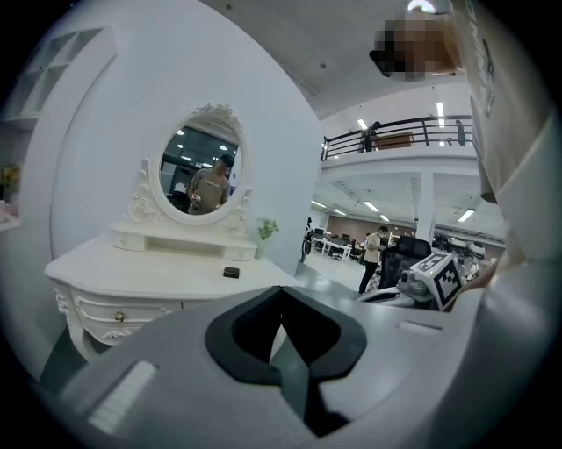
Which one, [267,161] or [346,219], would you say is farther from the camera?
[346,219]

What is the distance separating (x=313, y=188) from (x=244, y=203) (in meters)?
0.70

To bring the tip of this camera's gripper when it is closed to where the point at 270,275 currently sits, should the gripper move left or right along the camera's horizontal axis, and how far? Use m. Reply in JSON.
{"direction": "left", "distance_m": 0.058}

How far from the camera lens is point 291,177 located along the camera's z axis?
1.01 meters

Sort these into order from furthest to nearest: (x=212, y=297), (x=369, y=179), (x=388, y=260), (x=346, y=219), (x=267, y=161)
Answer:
1. (x=346, y=219)
2. (x=369, y=179)
3. (x=388, y=260)
4. (x=267, y=161)
5. (x=212, y=297)

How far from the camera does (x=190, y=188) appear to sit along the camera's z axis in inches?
25.62

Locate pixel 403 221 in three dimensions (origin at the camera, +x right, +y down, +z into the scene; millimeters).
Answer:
(5034, -27, 4297)

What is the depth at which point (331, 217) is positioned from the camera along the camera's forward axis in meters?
5.04

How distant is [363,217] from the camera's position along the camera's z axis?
484.5 cm

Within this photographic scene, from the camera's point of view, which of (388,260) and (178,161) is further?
(388,260)

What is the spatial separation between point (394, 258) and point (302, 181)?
3.648ft

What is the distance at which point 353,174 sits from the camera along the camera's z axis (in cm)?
287.0

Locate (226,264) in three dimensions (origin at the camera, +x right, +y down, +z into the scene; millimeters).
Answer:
(-271, 213, 622)

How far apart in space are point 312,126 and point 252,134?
67.5cm

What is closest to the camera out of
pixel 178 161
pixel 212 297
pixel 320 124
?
pixel 212 297

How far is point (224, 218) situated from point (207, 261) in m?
0.27

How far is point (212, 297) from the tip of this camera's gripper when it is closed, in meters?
0.39

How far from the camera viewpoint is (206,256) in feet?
2.08

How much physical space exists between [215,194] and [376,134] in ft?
12.77

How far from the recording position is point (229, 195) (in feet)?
2.54

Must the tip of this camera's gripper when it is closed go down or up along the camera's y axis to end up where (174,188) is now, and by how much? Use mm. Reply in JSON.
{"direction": "up", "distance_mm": 234}

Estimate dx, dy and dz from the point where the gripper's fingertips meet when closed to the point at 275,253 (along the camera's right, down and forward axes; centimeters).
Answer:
(-5.1, 19.5, 90.4)

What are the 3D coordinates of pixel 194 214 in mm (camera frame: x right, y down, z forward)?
(-487, -43, 670)

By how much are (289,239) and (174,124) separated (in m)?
1.09

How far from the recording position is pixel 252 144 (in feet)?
2.53

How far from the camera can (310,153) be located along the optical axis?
3.651 ft

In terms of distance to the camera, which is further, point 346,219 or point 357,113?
point 346,219
